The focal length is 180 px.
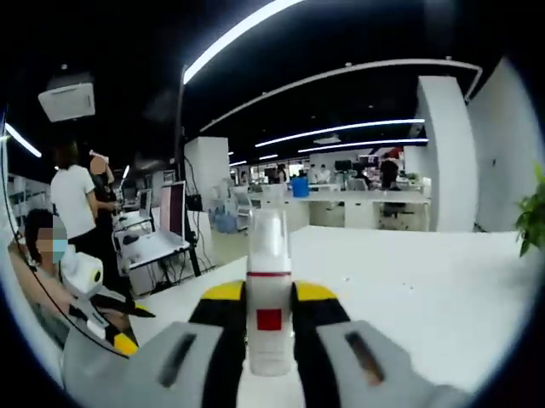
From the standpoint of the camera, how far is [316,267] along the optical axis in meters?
0.640

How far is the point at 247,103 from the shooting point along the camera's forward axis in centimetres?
305.5

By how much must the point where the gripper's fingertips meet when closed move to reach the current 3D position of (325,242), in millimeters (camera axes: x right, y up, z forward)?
(273, -152, 756)

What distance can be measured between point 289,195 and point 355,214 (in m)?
1.385

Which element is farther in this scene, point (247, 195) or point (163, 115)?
point (247, 195)

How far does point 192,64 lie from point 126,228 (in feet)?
6.183

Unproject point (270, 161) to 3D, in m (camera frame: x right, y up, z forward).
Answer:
(-0.023, 1.269, 5.429)

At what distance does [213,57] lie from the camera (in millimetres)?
1408

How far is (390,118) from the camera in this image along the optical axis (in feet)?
10.681

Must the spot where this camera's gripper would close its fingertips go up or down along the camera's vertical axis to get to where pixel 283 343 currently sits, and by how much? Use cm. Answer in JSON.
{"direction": "down", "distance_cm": 3.5}

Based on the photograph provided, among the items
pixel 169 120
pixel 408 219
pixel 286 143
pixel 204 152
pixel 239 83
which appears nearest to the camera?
pixel 169 120

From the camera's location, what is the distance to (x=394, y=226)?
9.116 feet

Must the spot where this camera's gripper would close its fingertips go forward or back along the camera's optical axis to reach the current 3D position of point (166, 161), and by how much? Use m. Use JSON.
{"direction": "forward", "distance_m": 0.345}

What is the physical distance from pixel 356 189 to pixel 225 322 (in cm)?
384.5

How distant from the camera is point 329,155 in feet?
17.024

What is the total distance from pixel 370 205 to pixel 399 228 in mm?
1400

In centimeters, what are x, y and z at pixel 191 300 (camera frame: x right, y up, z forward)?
(-25.6, -31.4, 46.9)

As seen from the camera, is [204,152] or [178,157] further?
[204,152]

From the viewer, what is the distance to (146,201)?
1.326 meters

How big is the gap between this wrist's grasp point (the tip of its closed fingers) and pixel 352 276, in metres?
0.522

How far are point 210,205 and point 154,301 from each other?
13.789 feet

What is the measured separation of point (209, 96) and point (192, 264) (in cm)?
310.9

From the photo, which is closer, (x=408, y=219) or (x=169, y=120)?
(x=169, y=120)

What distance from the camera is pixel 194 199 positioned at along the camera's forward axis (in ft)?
14.427

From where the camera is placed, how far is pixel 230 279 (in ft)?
2.014

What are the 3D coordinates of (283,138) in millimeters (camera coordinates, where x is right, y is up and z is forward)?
(347, 1871, 4910)

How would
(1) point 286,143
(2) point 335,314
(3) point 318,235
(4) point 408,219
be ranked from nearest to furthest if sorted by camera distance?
(2) point 335,314
(3) point 318,235
(4) point 408,219
(1) point 286,143
